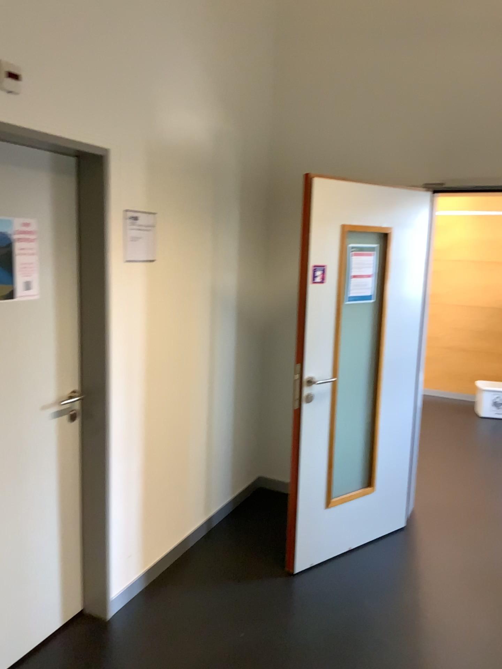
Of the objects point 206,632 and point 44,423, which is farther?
point 206,632

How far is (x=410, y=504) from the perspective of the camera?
3.50m

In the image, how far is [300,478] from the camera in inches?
111

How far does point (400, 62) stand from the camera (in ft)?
10.4

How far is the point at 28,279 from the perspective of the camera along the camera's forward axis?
2068 millimetres

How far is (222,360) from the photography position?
329cm

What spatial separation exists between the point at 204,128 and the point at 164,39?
1.58ft

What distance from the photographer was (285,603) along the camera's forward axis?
2619mm

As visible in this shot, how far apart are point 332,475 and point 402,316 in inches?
37.8

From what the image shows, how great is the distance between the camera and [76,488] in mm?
2424

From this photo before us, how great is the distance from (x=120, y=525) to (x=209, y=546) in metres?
0.74

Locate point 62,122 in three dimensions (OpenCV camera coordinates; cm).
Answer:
(-66, -72, 198)

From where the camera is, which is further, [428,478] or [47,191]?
[428,478]

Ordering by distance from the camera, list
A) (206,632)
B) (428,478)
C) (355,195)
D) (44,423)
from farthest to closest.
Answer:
1. (428,478)
2. (355,195)
3. (206,632)
4. (44,423)

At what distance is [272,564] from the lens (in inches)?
116

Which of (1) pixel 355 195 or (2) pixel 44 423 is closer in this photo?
(2) pixel 44 423

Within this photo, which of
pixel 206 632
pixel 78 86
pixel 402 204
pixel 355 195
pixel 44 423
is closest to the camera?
pixel 78 86

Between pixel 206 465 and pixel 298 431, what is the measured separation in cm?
71

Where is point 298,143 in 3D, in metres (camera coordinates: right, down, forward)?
(0.30, -1.15, 3.50)

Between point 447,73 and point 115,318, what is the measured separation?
227 cm

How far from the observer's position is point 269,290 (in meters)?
3.68

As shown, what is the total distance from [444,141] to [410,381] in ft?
4.51

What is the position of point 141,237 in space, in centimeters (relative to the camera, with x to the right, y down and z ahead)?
(-48, -39, 246)
